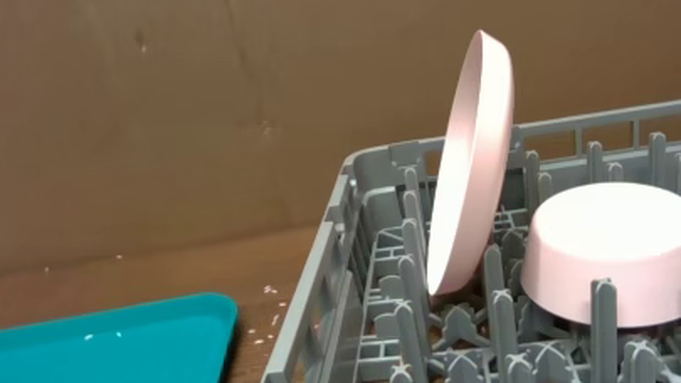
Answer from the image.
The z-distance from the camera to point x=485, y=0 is 542 millimeters.
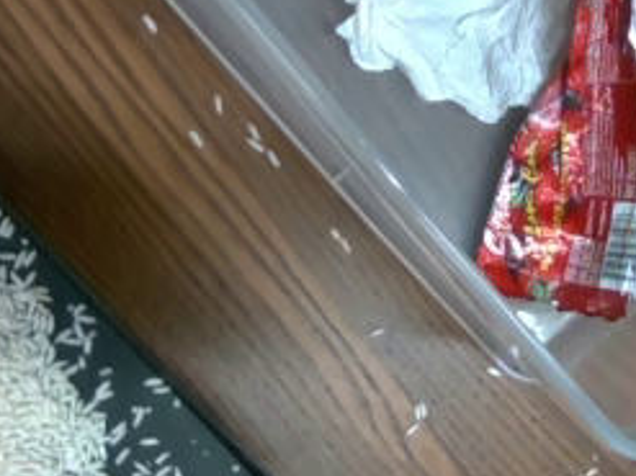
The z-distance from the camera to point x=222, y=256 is 309 millimeters.
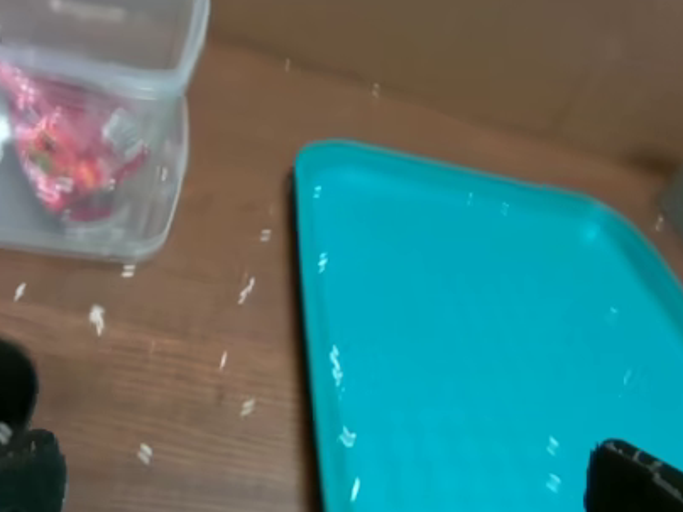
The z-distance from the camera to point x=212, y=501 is 207 millimeters.
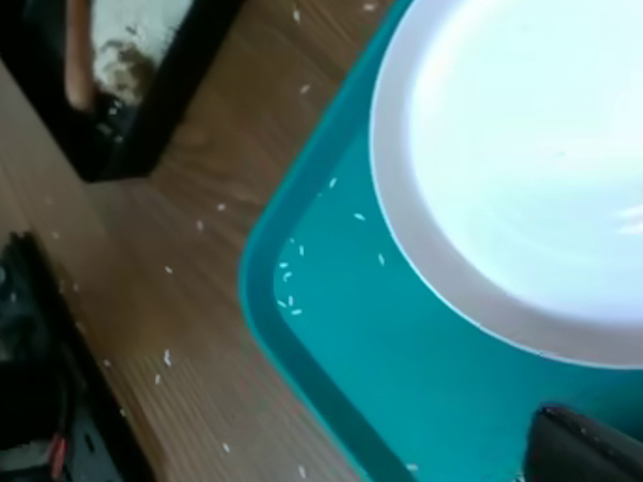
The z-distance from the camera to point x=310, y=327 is 344 millimeters.
